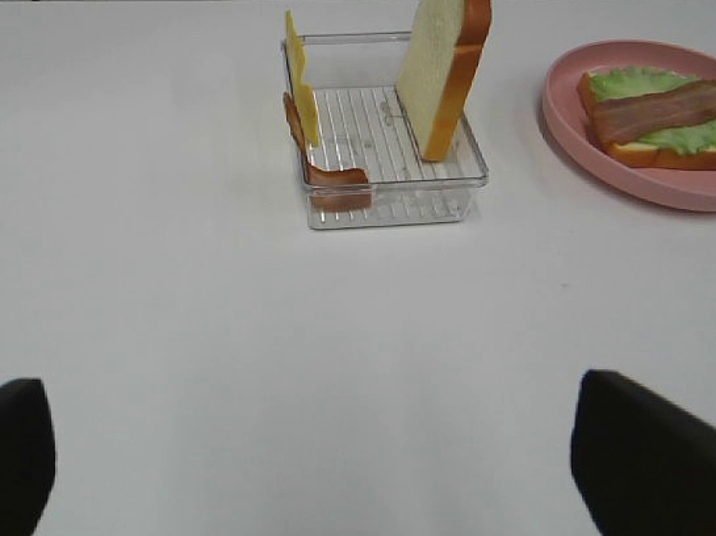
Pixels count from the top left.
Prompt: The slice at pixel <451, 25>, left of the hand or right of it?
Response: right

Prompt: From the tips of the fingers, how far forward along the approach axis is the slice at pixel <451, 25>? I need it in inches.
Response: 15.4 inches

